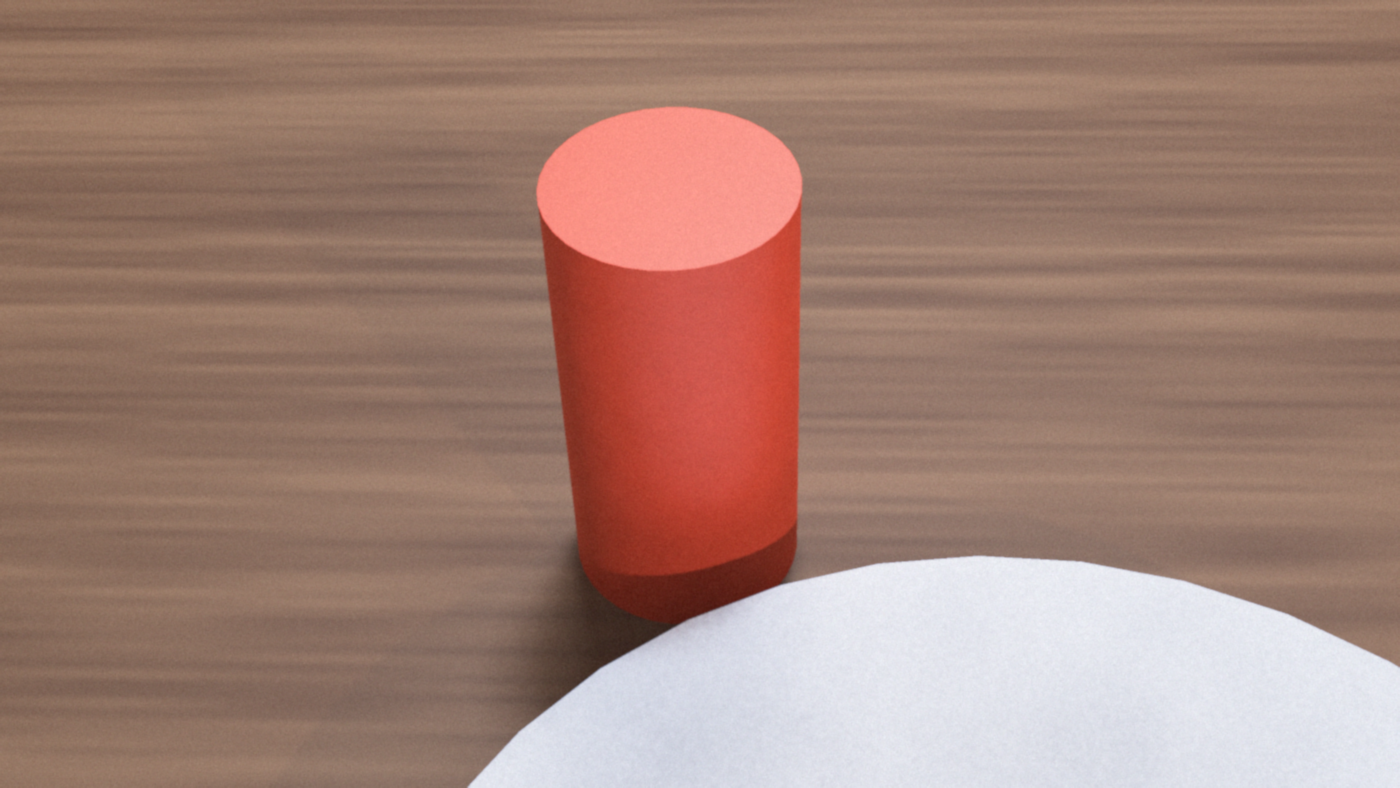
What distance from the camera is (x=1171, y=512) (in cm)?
26.3

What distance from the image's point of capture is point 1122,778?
221mm

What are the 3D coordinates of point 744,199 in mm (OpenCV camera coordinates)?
(5, -23, 215)

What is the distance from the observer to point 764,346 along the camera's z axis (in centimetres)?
22.0

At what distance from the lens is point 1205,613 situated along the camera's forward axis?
228mm

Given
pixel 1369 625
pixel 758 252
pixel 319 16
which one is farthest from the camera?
pixel 319 16

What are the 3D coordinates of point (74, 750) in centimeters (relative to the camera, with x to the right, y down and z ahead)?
(-8.4, 4.8, 23.9)

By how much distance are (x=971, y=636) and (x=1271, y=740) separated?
38 millimetres

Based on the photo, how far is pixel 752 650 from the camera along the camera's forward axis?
227 mm

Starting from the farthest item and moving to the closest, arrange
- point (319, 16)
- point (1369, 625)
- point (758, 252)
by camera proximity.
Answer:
point (319, 16), point (1369, 625), point (758, 252)

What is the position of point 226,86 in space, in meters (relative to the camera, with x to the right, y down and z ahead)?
(-0.093, -0.060, 0.350)

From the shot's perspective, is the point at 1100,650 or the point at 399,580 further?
the point at 399,580

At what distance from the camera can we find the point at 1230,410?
0.912ft

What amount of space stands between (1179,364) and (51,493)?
0.177 meters

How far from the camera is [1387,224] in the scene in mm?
309

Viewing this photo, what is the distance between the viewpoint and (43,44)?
36.2cm

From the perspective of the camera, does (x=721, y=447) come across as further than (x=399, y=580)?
No

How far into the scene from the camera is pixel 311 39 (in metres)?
0.361

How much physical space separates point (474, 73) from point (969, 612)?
170 millimetres

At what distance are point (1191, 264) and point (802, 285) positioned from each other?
2.60 inches

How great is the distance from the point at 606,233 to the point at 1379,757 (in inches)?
4.40

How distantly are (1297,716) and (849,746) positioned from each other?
0.055 meters
